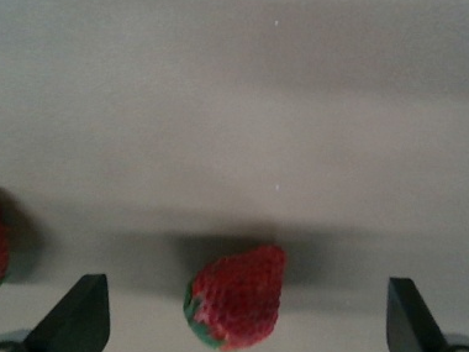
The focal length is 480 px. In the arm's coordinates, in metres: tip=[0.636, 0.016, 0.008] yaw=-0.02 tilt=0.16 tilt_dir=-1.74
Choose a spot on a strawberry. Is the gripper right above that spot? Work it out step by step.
Strawberry: pixel (238, 295)
Where the gripper would land: (253, 288)
Gap right in the image ≈ -0.004 m
Gap up in the image ≈ 0.004 m
Image right, in the arm's axes = (cos(yaw), sin(yaw)) = (cos(-0.02), sin(-0.02)) = (1.000, -0.020)
Image up, in the arm's axes = (-sin(yaw), cos(yaw)) = (0.020, 1.000)
Move = gap right · image right + gap up · image up = -0.004 · (1.000, -0.020) + 0.004 · (0.020, 1.000) = (-0.004, 0.004) m
Target = tip + move = (0.636, 0.016) + (-0.004, 0.004) = (0.632, 0.020) m
Distance to move = √((-0.004)² + 0.004²) = 0.006 m
Lined up (within 0.02 m)? 0.006 < 0.02, so yes
